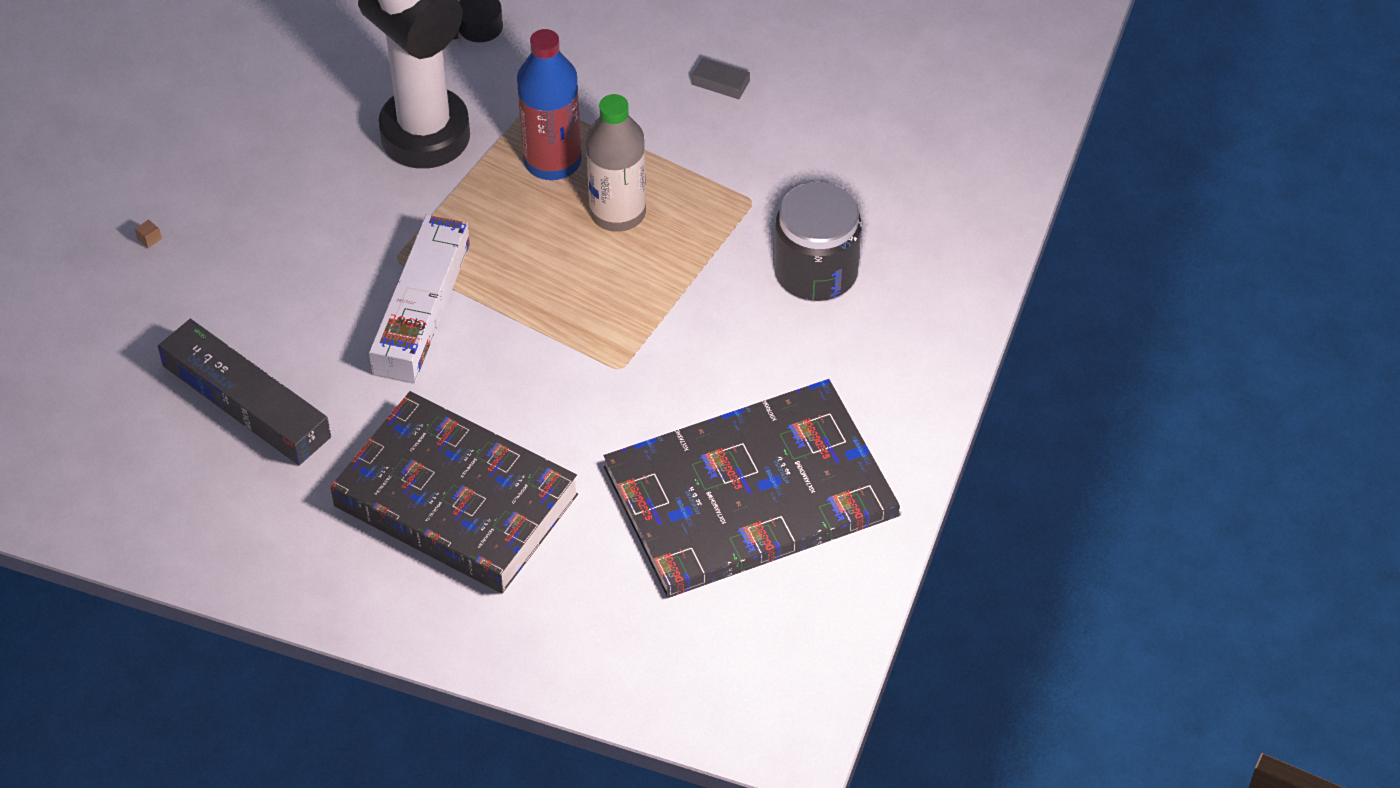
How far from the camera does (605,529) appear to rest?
2689mm

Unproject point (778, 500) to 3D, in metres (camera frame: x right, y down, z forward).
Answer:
(0.077, 0.104, 2.684)

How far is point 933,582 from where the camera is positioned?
3416 millimetres

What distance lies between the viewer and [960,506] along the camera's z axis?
3.48 metres

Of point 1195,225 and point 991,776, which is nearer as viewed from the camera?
point 991,776

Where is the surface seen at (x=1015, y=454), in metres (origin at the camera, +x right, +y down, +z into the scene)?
(0.406, 0.078, 3.532)

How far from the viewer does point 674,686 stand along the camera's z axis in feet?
8.47

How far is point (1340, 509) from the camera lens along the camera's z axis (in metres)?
3.48

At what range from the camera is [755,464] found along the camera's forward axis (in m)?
2.71

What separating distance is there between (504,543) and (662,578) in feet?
0.51

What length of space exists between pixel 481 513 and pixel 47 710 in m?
0.91

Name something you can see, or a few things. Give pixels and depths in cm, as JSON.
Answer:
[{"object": "block", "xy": [720, 78], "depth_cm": 302.7}]

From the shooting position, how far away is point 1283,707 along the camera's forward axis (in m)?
3.31

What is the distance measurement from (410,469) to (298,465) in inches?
4.88

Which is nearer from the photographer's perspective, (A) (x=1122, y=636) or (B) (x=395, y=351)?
(B) (x=395, y=351)

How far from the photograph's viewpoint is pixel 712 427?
8.979ft

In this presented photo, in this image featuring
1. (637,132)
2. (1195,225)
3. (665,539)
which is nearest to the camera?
(665,539)

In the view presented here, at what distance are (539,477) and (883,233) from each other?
0.49 metres
